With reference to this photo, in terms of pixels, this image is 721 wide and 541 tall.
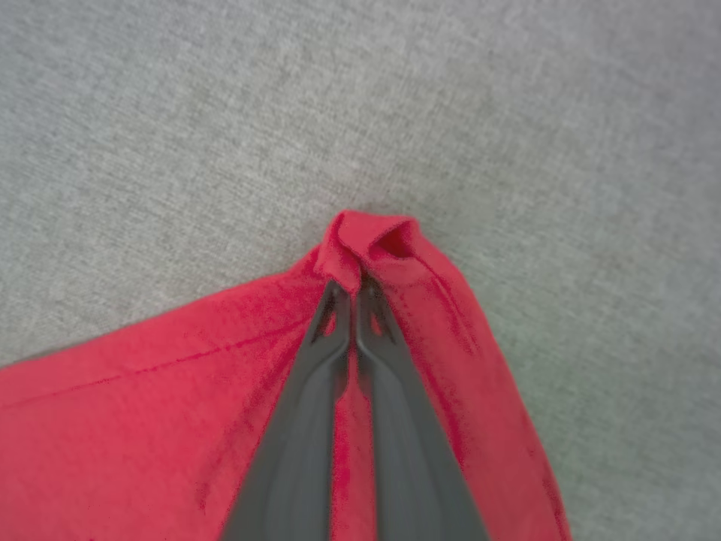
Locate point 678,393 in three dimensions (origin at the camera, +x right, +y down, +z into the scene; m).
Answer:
(0.096, 0.037, 0.110)

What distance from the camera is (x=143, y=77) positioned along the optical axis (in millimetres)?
94

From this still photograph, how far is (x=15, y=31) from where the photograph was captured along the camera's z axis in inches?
3.61

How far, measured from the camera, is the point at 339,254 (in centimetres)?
9.3

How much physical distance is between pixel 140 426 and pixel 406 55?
12.5 cm

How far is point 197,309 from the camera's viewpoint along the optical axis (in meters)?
0.098

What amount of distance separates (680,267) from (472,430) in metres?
0.077

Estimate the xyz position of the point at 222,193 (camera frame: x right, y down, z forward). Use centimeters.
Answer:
(-3.7, -2.1, 9.8)

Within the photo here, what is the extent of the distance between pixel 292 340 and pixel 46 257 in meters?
0.072

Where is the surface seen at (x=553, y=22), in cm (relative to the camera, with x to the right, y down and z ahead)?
(5.4, -6.9, 10.1)

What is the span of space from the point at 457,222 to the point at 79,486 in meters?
0.129

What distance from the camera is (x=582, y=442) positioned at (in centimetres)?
10.9

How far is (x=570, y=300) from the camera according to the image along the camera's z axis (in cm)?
10.5

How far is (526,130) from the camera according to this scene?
0.102m

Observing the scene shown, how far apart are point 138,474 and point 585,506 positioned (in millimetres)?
132

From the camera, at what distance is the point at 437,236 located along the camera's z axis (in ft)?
0.333

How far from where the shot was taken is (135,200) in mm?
96

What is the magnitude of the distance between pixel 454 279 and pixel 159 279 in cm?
8.0
